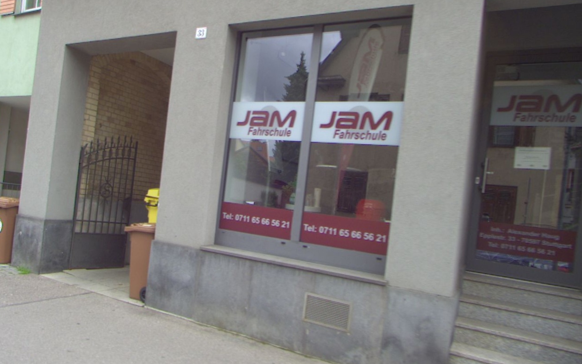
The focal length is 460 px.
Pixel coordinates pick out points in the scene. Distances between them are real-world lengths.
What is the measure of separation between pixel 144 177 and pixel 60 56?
260 centimetres

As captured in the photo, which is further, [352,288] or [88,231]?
[88,231]

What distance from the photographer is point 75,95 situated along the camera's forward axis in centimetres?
637

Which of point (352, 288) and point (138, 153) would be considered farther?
point (138, 153)

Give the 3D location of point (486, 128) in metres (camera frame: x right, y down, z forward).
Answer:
(2.03, -0.54, 5.22)

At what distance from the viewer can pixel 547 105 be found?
5.05 metres

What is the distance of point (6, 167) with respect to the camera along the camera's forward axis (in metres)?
9.88

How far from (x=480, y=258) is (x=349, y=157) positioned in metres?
1.71

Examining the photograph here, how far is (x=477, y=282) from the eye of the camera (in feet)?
16.0

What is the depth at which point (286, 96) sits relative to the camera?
7.22 metres

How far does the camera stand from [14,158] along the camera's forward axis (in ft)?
32.9

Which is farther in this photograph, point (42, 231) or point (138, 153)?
point (138, 153)

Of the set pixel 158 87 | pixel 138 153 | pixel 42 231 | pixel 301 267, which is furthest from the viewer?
pixel 158 87

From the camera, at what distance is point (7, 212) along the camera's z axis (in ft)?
20.2

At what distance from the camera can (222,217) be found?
5.16 meters

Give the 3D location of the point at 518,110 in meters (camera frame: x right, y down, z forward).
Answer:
(2.31, -0.71, 5.13)

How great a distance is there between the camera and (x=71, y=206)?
6435 mm

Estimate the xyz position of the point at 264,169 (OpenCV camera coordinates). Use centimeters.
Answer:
(-41, -17, 680)

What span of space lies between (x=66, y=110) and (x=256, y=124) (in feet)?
10.0

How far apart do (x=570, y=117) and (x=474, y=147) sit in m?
1.17

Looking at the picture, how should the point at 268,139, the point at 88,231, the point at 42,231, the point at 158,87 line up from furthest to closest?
the point at 158,87 → the point at 88,231 → the point at 42,231 → the point at 268,139

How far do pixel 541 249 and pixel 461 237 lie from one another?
4.54 feet

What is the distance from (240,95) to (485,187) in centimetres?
281
